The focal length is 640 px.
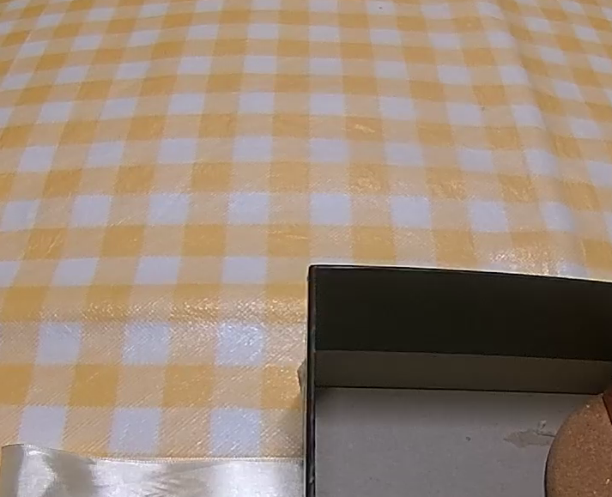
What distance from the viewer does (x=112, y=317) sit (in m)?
0.27

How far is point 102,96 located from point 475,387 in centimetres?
27.1

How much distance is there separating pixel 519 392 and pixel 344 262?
0.10 meters

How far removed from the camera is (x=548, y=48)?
1.381ft

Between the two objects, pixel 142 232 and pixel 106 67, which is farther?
pixel 106 67

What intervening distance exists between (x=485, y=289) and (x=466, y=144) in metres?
0.16

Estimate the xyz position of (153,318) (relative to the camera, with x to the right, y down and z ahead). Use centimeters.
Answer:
(-6.6, 2.9, 26.9)

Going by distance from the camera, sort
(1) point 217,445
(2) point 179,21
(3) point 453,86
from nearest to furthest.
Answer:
(1) point 217,445, (3) point 453,86, (2) point 179,21

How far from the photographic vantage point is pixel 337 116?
359 millimetres

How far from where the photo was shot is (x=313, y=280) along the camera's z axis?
205 mm

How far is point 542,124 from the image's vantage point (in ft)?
1.19

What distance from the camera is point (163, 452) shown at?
22.9cm

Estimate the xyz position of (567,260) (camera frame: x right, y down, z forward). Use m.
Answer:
(0.129, 0.001, 0.300)

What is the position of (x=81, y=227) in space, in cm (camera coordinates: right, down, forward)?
(-10.9, -1.4, 30.3)

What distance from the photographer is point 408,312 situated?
21.9 centimetres

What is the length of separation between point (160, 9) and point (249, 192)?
205 millimetres

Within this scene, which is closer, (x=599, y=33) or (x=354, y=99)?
(x=354, y=99)

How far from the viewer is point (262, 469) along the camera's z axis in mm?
225

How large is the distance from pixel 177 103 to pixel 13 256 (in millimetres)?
131

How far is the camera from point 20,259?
0.29m

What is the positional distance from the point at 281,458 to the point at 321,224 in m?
0.12

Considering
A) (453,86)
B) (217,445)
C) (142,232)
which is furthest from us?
(453,86)
